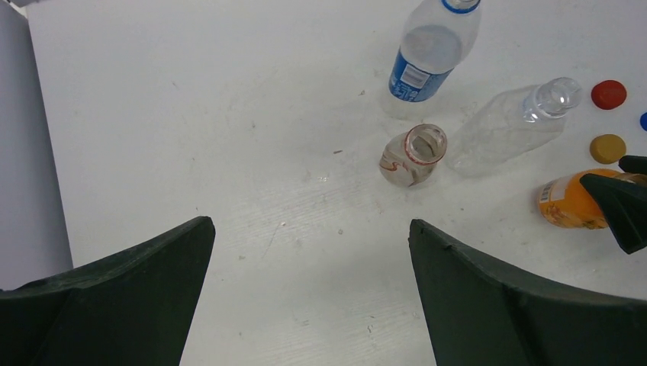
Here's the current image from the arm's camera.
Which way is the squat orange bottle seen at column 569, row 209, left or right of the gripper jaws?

Right

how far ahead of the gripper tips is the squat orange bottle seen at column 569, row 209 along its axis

5.1 in

